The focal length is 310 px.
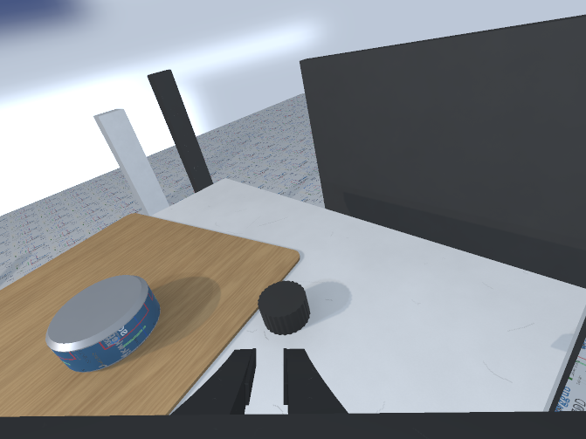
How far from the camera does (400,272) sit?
279 millimetres

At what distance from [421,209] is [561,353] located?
424 millimetres

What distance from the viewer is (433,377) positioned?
196mm

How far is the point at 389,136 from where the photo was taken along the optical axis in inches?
22.49

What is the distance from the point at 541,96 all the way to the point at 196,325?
1.558ft

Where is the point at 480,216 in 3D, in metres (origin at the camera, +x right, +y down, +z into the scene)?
(0.308, -0.005, 0.521)

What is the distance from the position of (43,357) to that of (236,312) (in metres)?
0.180

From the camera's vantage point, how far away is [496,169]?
46.9 centimetres

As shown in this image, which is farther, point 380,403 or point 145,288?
point 145,288

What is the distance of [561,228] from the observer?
0.446 metres

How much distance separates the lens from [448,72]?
0.451 meters

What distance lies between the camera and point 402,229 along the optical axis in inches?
25.91

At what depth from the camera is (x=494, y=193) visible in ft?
1.599

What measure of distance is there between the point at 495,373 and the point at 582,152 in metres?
0.351

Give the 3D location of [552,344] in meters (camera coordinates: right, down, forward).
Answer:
(0.163, 0.079, 0.200)

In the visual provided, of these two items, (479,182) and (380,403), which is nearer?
(380,403)

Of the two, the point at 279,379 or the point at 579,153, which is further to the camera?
the point at 579,153
